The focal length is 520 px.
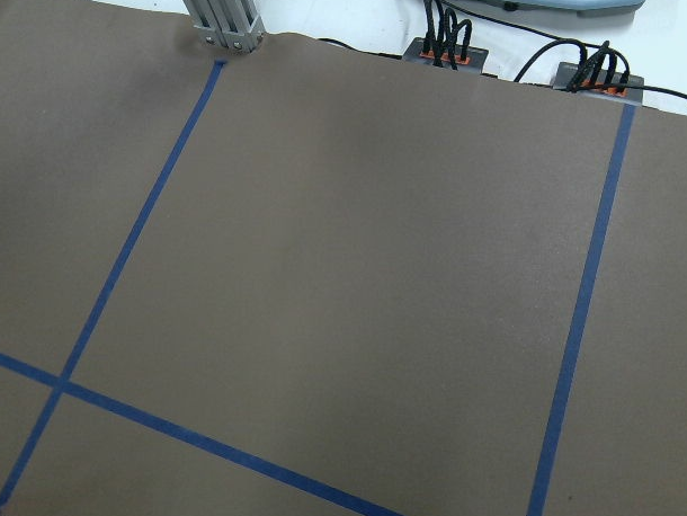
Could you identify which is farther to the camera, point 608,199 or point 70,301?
point 70,301

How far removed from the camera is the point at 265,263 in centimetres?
46.6

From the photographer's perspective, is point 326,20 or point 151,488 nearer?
point 151,488

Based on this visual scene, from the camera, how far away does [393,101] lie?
509 mm

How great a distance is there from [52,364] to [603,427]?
0.457 meters

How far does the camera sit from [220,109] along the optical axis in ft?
1.746

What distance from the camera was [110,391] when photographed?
0.442m

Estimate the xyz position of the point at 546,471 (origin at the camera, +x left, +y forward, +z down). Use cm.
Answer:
(-14.9, 37.9, 15.6)

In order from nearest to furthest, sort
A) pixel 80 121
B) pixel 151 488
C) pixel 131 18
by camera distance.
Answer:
pixel 151 488
pixel 80 121
pixel 131 18

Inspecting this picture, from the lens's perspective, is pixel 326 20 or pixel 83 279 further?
pixel 326 20

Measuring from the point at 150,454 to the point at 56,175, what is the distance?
0.301 meters

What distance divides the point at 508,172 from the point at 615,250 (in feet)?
0.363

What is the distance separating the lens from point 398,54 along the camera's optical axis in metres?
0.654

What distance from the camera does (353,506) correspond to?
0.387 meters

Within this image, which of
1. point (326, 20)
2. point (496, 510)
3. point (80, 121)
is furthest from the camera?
point (326, 20)

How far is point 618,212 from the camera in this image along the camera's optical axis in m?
0.441

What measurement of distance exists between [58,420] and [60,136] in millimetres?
293

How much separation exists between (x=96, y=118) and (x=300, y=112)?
220 mm

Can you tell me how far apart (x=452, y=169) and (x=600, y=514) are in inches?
11.65

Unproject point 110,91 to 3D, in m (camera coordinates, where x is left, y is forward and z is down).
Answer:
(0.251, 0.560, -0.179)

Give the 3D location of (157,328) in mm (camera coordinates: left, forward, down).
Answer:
(164, 457, 62)

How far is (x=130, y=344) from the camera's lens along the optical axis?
45.5 cm

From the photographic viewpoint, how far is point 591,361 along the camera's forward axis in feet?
1.319
